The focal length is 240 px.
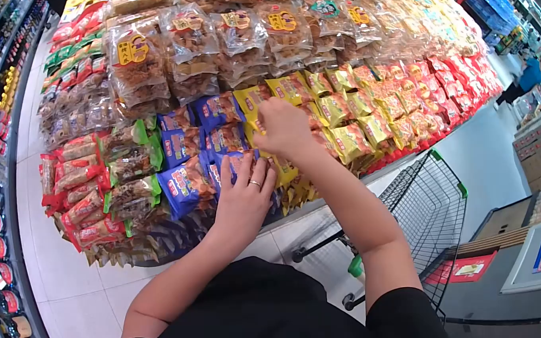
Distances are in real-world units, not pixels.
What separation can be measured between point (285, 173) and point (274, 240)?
117.0 cm

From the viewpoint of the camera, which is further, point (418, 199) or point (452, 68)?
point (418, 199)

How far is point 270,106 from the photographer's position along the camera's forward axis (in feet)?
1.362

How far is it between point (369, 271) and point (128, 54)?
0.538 metres

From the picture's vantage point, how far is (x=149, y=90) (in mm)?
403

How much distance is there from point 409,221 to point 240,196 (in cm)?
123.6

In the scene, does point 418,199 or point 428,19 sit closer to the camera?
point 428,19

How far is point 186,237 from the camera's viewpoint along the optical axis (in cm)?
53.2

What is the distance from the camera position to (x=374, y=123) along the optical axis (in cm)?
52.1

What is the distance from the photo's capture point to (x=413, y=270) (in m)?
0.312

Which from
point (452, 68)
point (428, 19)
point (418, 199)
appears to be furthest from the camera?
point (418, 199)

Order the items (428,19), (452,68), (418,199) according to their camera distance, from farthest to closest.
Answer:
(418,199)
(452,68)
(428,19)

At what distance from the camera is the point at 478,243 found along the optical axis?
121.5cm

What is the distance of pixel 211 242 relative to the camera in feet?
1.163

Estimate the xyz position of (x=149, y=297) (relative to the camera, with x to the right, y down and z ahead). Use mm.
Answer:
(-204, 221, 336)

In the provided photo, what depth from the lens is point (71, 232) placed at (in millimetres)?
342

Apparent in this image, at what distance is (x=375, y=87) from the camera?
581 millimetres

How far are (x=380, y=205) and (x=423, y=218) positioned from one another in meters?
1.153

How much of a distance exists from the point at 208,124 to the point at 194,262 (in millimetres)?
255

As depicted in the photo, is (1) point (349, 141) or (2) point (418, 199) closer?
(1) point (349, 141)

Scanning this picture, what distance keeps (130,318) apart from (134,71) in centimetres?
41.0

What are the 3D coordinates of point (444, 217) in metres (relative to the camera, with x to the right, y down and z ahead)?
(0.972, 0.290, 1.091)

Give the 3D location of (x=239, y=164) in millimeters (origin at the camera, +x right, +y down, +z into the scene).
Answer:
(-54, -8, 426)
